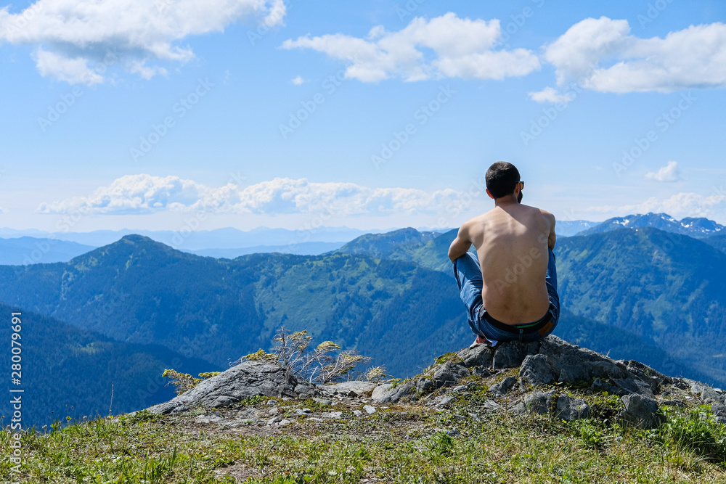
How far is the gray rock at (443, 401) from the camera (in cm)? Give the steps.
Opposite edges: (430, 405), (453, 397)
Physical size ≈ 44.0 cm
Size in the image = √((453 - 430)² + (405 - 397)²) = 24 px
Focal length ≈ 490 px
Depth = focal length · physical size / size in the image = 490 · 44.0 / 24 = 898.3 cm
